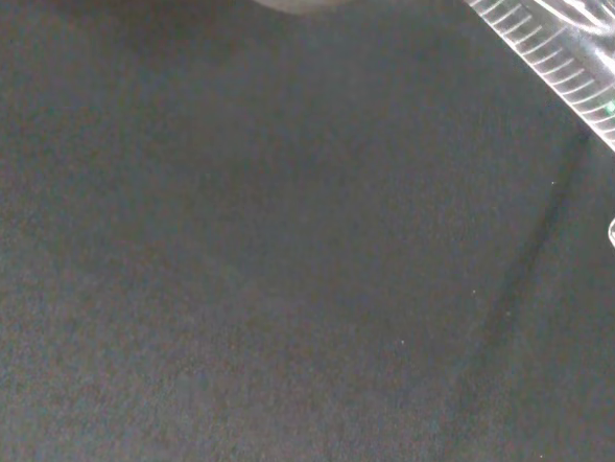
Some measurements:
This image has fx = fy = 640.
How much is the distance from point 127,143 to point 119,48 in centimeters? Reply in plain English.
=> The distance is about 3.7 centimetres.
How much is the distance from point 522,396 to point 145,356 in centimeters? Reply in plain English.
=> The distance is about 15.8 centimetres.
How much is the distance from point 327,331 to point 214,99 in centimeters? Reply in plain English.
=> The distance is about 10.5 centimetres.
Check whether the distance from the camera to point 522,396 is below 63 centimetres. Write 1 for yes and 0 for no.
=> 1
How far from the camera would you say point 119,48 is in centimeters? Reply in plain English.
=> Point 119,48 sits about 25.3 centimetres away.
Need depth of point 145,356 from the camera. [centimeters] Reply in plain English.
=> That's 25.4 centimetres.
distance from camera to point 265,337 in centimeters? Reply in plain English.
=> It's roughly 26.0 centimetres from the lens.
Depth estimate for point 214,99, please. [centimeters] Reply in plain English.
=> It's about 25.8 centimetres away.
